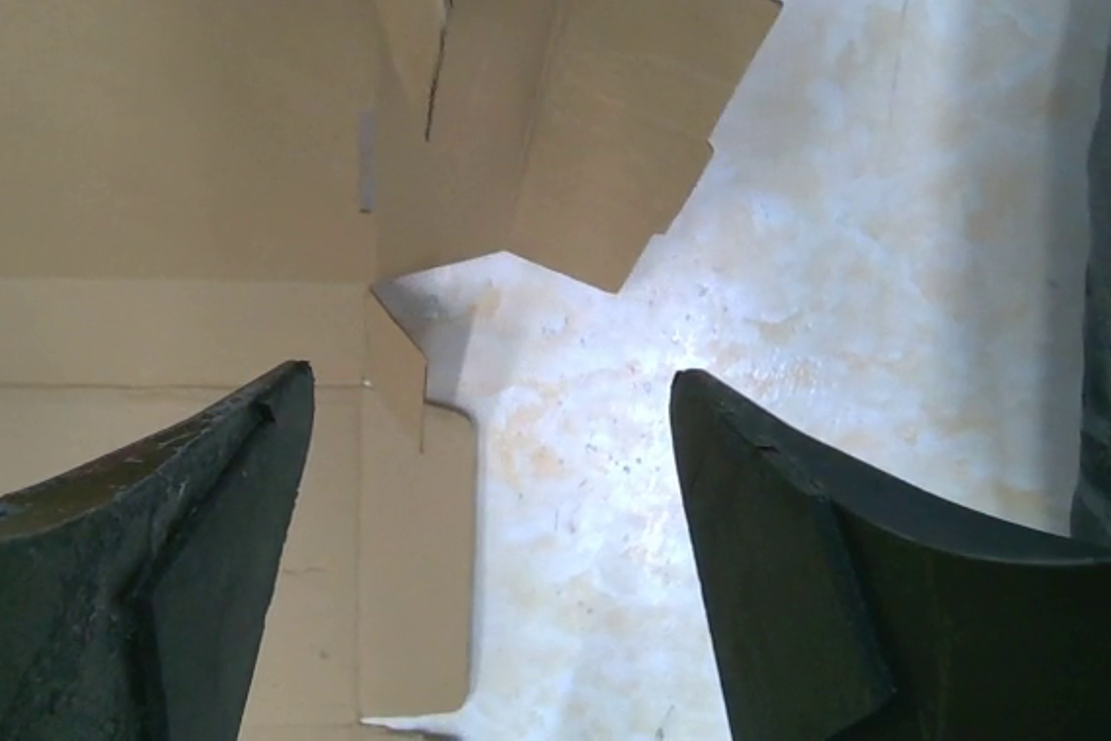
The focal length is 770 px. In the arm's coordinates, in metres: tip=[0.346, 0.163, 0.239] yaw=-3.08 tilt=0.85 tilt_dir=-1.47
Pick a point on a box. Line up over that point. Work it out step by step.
Box: at (199, 88)
Where the gripper would land: (510, 307)
Gap right in the picture ≈ -0.089 m
Gap up in the picture ≈ 0.074 m
Picture right, in the arm's axes = (cos(yaw), sin(yaw)) = (cos(-3.08), sin(-3.08)) = (-0.998, -0.062)
Picture up, in the arm's axes = (-sin(yaw), cos(yaw)) = (0.062, -0.998)
Move = gap right · picture right + gap up · picture up = -0.089 · (-0.998, -0.062) + 0.074 · (0.062, -0.998) = (0.093, -0.068) m
Target = tip + move = (0.346, 0.163) + (0.093, -0.068) = (0.439, 0.095) m
Length of the move = √(0.093² + (-0.068)²) = 0.115 m
Lined up before the move (within 0.02 m)? 0.115 ≥ 0.02, so no
